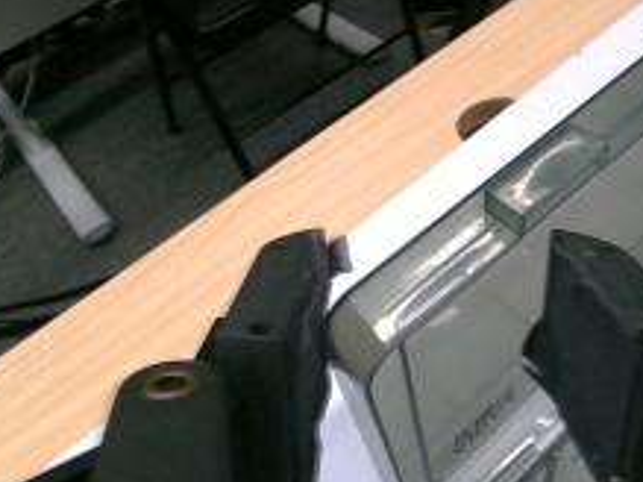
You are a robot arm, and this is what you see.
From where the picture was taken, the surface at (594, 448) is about 8 cm away.
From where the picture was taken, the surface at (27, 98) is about 176 cm away.
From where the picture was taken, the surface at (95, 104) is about 169 cm away.
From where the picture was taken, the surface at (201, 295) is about 36 cm away.
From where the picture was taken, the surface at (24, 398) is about 34 cm away.
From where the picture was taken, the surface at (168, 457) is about 6 cm away.
